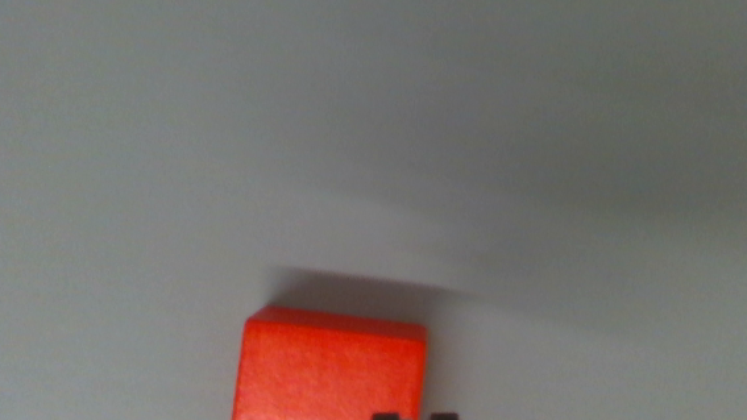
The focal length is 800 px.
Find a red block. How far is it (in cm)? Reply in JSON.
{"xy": [316, 370], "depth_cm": 19.1}
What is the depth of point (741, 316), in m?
0.210
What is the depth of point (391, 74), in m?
0.213
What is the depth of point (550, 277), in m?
0.211
